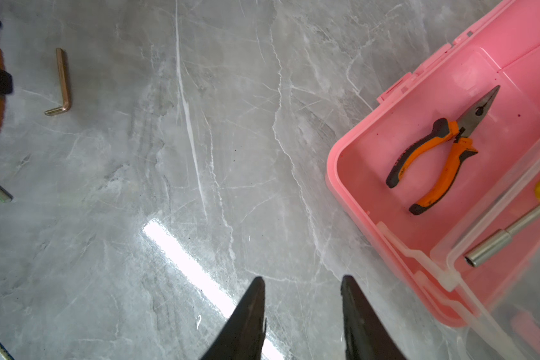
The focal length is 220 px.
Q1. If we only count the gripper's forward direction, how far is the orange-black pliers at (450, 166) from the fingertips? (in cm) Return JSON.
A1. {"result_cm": 13.9}

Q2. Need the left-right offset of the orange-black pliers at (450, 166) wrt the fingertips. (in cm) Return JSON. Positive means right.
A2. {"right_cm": 15.8}

